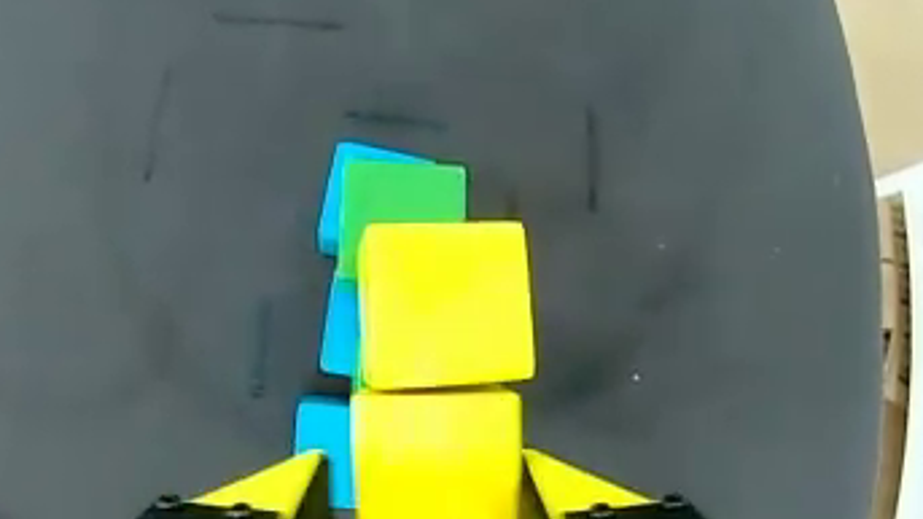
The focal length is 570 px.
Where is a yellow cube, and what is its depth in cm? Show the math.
Position in the image: (445, 291)
Edge pixels: (362, 308), (529, 302)
Apparent size = √((529 - 362)² + (308 - 302)²) = 167 px
Actual size ≈ 3.0 cm
Depth = focal length · actual size / apparent size = 570 · 3.0 / 167 = 10.2 cm
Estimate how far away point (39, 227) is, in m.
0.167
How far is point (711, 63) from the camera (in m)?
0.231
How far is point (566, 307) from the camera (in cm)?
19.8
